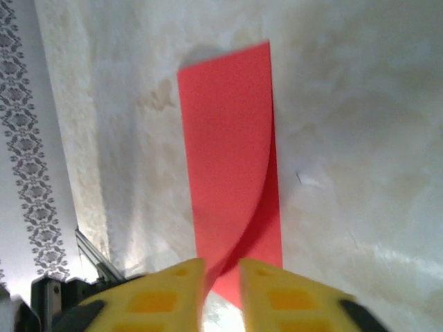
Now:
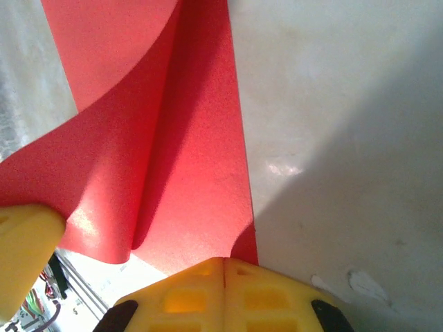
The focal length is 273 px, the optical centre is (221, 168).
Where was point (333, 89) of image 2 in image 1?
[313, 229]
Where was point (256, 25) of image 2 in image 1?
[287, 203]
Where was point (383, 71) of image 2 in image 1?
[326, 227]
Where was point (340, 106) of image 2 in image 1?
[316, 235]
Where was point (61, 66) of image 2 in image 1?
[187, 188]
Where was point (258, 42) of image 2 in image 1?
[288, 209]
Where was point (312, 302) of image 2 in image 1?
on the gripper
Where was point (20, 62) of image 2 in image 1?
[153, 177]
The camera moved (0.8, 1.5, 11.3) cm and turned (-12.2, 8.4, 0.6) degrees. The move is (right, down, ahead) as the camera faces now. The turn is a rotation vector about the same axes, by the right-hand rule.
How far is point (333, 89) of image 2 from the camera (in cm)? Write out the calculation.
In image 1: (313, 229)
Lens distortion: small
Corrected for the turn = (313, 229) rotated by (12.2, -8.4, -0.6) degrees = (269, 168)
Parallax in y = 168 - 89 = 79 px
Pixels from centre = 168 - 168 = 0 px
Depth = (focal length * move down - pixels from centre * move ahead) / parallax = (273 * 1.5 - 0 * 11.3) / 79 = (409.5 - 0) / 79 = 409.5 / 79 = 5.2 cm
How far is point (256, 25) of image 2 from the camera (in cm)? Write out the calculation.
In image 1: (287, 203)
Lens distortion: small
Corrected for the turn = (287, 203) rotated by (12.2, -8.4, -0.6) degrees = (246, 144)
Parallax in y = 144 - 25 = 119 px
Pixels from centre = 144 - 168 = -24 px
Depth = (focal length * move down - pixels from centre * move ahead) / parallax = (273 * 1.5 - (-24) * 11.3) / 119 = (409.5 - (-271.2)) / 119 = 680.7 / 119 = 5.7 cm
